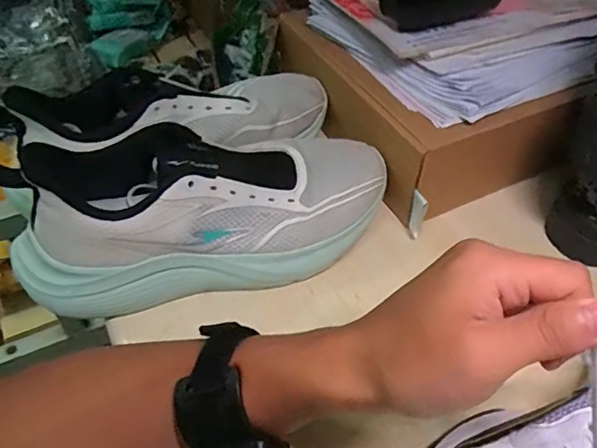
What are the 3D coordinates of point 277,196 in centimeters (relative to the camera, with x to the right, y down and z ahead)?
(-1.6, -2.2, 39.4)

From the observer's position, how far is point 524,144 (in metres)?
0.441

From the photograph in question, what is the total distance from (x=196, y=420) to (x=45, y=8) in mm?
1325

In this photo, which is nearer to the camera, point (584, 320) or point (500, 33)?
point (584, 320)

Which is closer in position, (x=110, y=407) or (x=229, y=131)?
(x=110, y=407)

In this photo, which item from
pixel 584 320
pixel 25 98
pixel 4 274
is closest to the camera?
pixel 584 320

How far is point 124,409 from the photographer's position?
274mm

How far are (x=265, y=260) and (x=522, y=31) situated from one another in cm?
31.3

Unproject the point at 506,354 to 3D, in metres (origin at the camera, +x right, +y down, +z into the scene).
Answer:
(0.082, 0.051, 0.195)

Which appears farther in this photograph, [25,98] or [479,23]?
[479,23]

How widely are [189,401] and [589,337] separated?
189mm

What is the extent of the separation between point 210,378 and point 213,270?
0.418 feet

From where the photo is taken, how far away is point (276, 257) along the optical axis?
0.386 metres

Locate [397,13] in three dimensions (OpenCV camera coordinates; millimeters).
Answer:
(91, -193, 458)

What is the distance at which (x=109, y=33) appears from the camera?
132.0cm

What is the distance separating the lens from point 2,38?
124.1 centimetres

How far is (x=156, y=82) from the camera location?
0.439 m

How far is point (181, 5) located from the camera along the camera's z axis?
1.404 meters

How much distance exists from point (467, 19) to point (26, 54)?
1053mm

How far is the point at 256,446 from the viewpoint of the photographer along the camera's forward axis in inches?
10.16

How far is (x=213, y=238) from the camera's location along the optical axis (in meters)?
0.366

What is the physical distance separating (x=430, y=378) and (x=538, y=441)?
0.352ft

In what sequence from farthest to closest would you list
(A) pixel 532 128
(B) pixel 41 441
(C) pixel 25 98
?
(A) pixel 532 128
(C) pixel 25 98
(B) pixel 41 441
